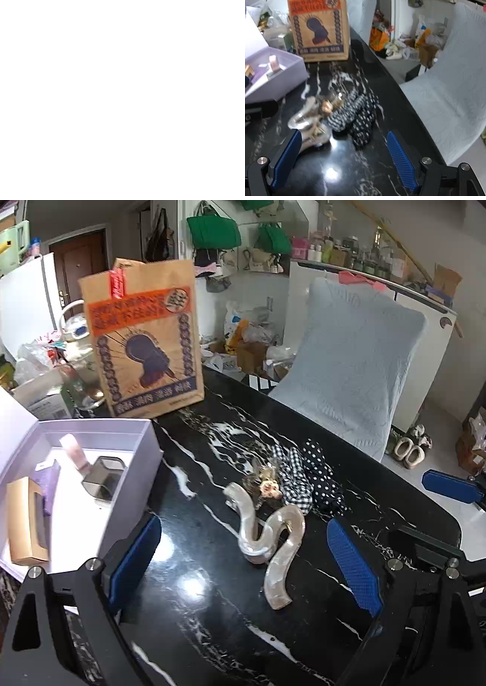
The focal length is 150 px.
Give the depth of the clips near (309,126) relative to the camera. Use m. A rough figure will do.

0.20

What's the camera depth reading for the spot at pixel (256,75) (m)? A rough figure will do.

0.34

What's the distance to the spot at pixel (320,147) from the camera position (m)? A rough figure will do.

0.22

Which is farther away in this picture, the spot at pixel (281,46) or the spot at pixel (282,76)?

spot at pixel (281,46)

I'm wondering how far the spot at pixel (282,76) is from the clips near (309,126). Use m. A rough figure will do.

0.16

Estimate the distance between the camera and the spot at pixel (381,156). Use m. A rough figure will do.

0.21

